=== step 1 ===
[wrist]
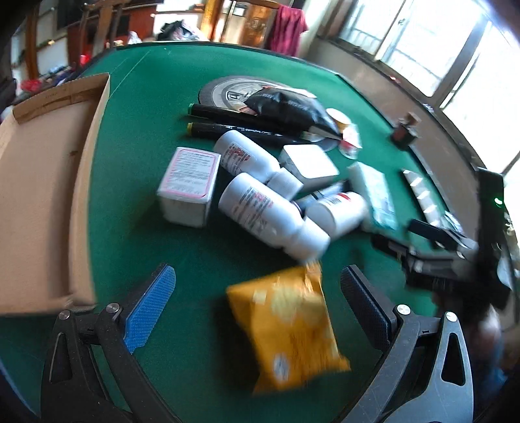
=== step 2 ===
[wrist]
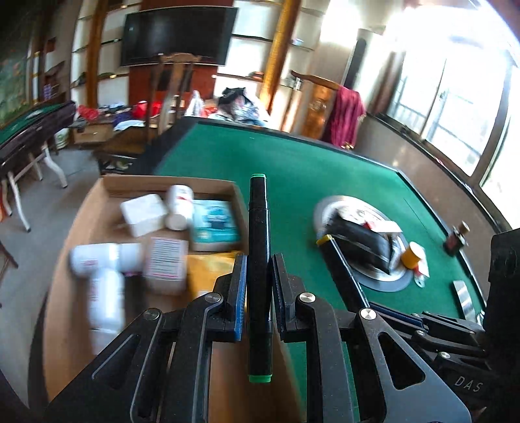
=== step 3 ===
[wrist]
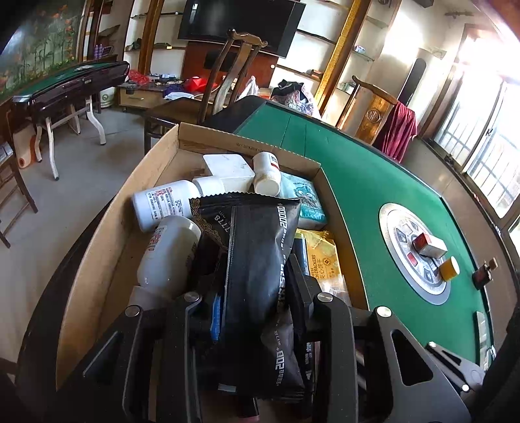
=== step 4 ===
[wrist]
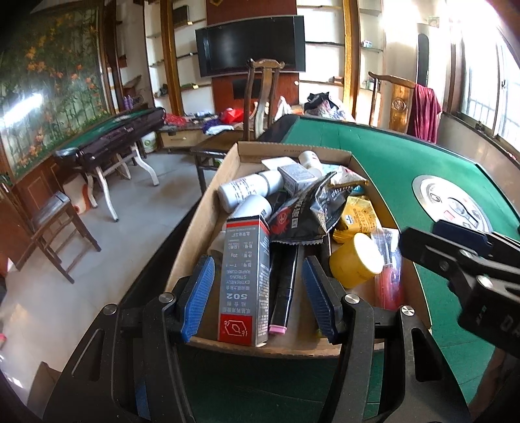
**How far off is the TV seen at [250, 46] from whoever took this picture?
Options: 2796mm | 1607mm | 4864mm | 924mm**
1607mm

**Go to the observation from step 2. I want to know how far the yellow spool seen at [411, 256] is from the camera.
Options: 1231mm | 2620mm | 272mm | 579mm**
272mm

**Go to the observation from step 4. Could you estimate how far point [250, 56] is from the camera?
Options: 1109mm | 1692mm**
1692mm

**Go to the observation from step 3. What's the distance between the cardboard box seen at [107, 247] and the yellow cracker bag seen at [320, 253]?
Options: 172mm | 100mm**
172mm

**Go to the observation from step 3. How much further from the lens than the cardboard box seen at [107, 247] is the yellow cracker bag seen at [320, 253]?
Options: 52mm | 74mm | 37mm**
52mm

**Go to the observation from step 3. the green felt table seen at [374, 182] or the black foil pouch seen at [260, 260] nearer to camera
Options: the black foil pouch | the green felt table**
the black foil pouch

